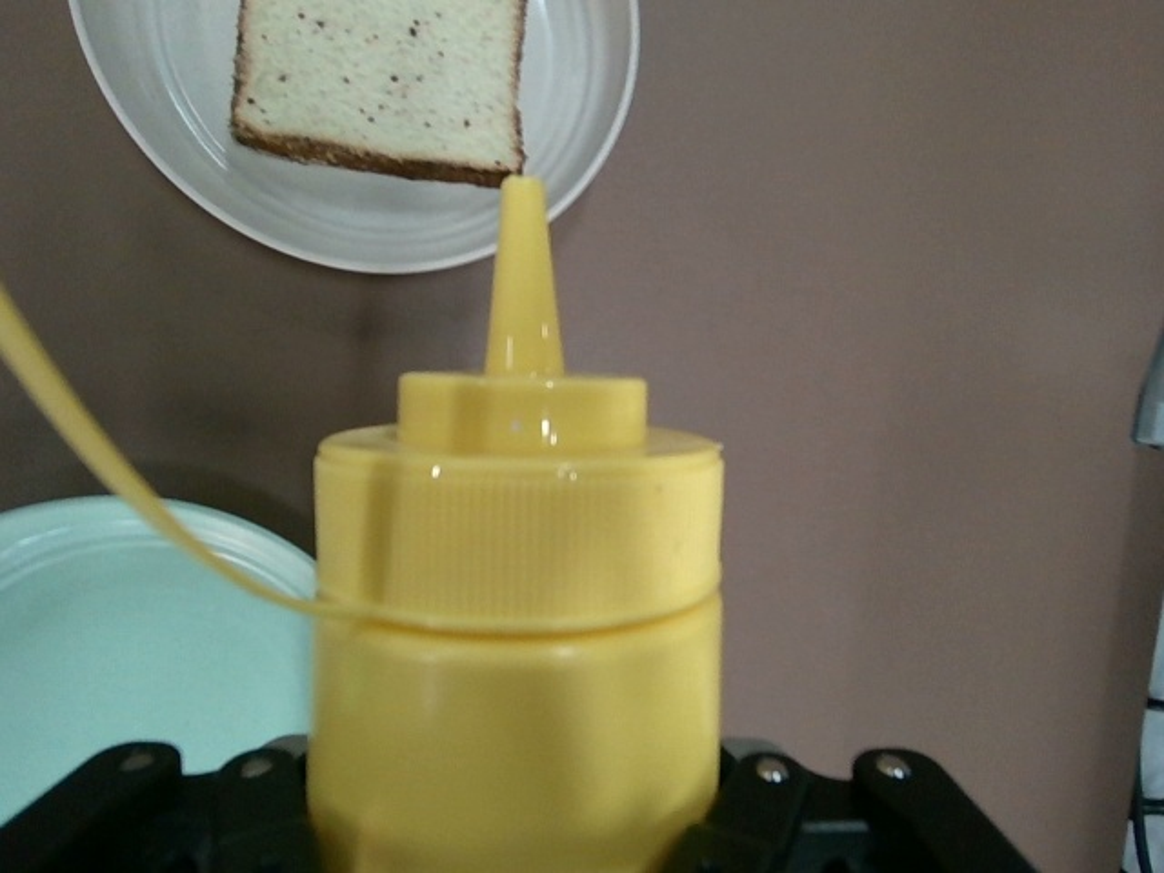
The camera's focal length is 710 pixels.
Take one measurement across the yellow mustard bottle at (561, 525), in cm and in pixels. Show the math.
Real size ~ 5.8 cm
Opposite edges: (319, 523), (719, 527)
Apparent size = sqrt((719 - 319)**2 + (527 - 523)**2) = 400 px
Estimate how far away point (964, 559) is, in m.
0.364
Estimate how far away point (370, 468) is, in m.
0.082
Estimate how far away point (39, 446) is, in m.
0.255
